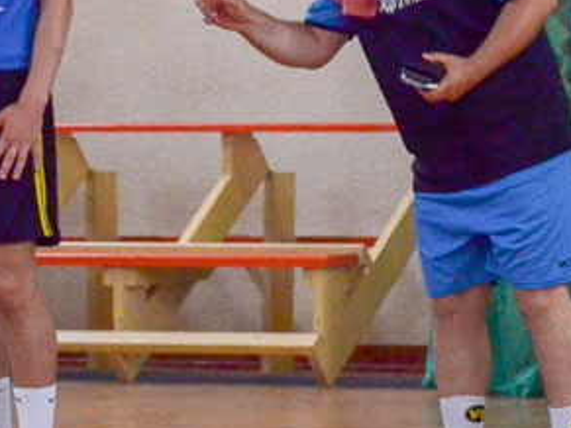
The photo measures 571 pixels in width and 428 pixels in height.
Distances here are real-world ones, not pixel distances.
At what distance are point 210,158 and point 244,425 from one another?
5.81m

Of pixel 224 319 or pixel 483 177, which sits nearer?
pixel 483 177

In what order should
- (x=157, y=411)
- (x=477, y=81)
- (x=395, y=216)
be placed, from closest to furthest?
(x=477, y=81) < (x=157, y=411) < (x=395, y=216)

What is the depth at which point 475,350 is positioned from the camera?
34.8ft

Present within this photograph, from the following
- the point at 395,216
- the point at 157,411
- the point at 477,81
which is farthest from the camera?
the point at 395,216

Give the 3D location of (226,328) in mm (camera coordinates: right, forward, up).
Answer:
(-283, 20186, -551)

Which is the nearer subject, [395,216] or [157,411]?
[157,411]

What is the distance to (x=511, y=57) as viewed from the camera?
10.0 m

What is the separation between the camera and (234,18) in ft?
34.4

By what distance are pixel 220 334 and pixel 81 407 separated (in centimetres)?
196

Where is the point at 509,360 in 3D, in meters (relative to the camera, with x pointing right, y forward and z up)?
(0.88, 16.51, -0.57)

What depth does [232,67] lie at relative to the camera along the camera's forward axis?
66.5ft

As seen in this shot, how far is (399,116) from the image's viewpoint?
10.6 meters

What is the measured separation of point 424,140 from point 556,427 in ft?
2.63

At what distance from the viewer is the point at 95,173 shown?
20.1 meters

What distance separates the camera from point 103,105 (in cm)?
2059

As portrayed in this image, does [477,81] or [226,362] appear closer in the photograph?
[477,81]

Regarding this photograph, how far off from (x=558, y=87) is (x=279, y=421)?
15.0 ft

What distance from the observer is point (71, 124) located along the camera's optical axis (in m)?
20.3

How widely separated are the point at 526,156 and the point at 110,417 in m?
5.14

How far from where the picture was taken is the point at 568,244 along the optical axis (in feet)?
33.7

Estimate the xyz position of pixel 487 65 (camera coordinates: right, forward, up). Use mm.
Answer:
(478, 9944, 350)

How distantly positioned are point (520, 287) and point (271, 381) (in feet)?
26.6
